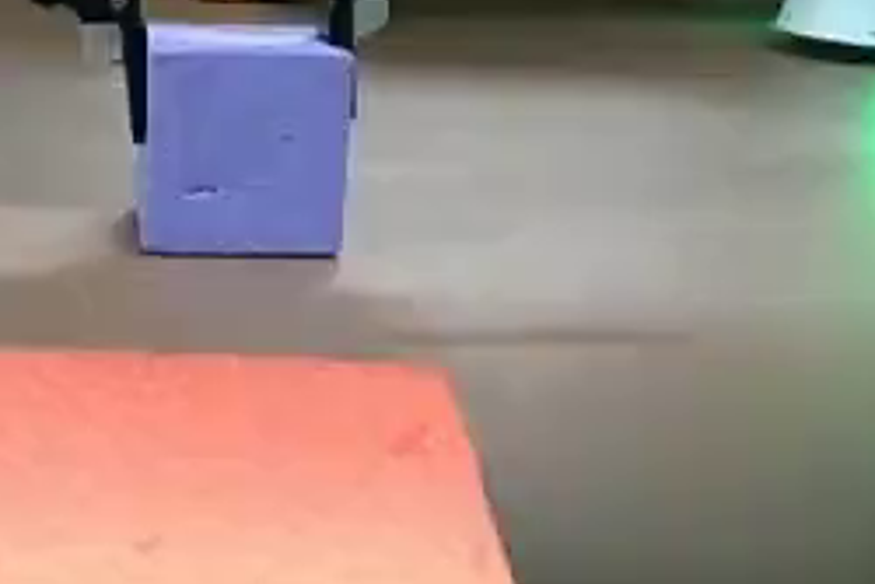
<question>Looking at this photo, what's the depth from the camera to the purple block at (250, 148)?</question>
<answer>About 15.5 inches from the camera.</answer>
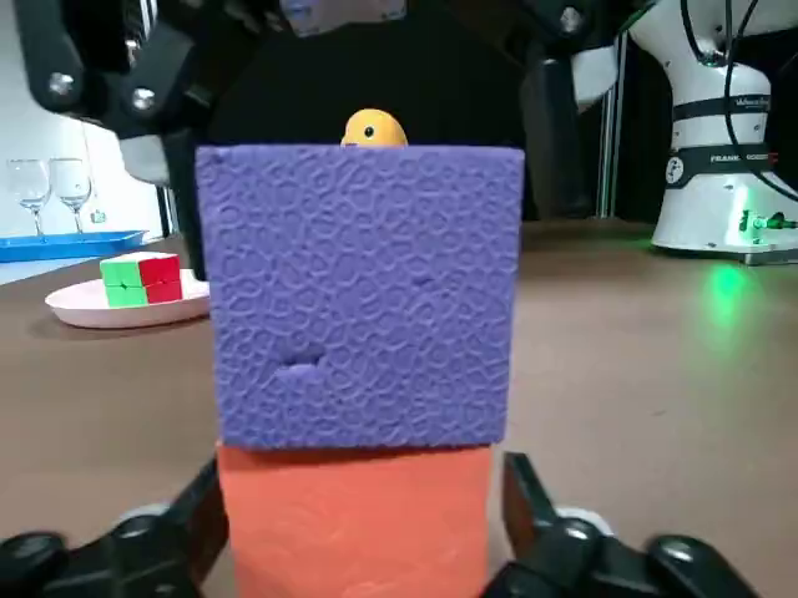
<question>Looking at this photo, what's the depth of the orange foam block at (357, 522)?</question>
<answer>About 4.3 inches from the camera.</answer>
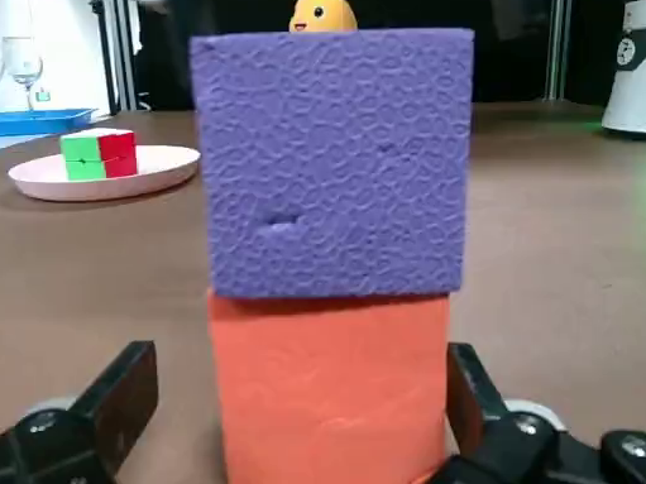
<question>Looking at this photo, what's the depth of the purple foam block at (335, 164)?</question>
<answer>About 4.3 inches from the camera.</answer>
